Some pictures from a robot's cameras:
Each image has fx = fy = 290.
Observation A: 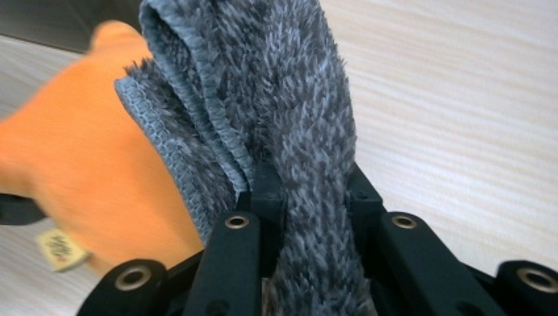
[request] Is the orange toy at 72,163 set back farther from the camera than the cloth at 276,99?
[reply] yes
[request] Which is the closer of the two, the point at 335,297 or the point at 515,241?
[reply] the point at 335,297
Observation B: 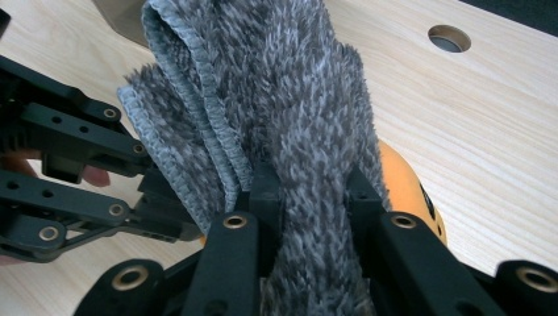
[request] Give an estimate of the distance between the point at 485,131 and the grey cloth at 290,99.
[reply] 26.9 cm
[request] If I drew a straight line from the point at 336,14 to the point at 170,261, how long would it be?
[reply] 32.7 cm
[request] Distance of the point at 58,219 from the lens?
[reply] 10.8 cm
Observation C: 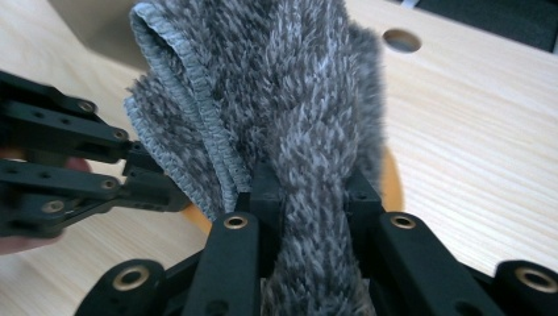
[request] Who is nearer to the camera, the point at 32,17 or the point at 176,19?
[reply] the point at 176,19
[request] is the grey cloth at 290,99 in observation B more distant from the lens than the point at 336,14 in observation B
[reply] no
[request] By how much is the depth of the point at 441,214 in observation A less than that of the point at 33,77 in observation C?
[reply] 11.5 cm
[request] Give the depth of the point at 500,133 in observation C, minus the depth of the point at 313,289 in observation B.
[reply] 22.4 cm
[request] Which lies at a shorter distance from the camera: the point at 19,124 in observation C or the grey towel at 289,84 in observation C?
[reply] the grey towel at 289,84 in observation C
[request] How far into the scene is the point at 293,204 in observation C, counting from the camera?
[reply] 7.7 cm
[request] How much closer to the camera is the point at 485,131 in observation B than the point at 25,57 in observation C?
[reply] 5.0 cm
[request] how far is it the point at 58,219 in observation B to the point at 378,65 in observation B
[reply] 30.4 cm
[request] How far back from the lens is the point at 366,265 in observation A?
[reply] 7.6 cm
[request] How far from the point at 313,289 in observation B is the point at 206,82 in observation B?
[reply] 6.9 cm
